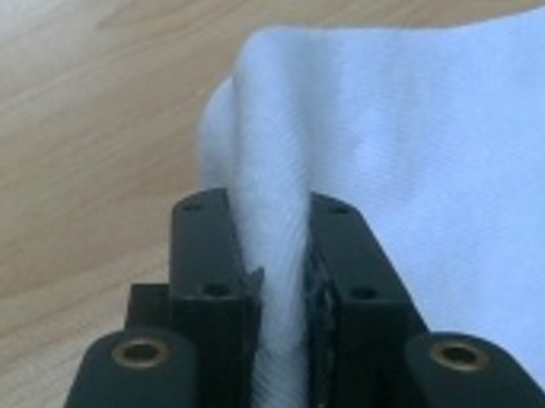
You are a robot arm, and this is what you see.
camera depth of the spot at pixel <345, 4>	217 millimeters
foreground pick, the spot at pixel <422, 247> vs the spot at pixel <368, 406>	the spot at pixel <368, 406>
distance camera to the spot at pixel <234, 243>	100 millimeters
depth difference (the spot at pixel <447, 269> farther than the spot at pixel <352, 358>)	65 millimeters
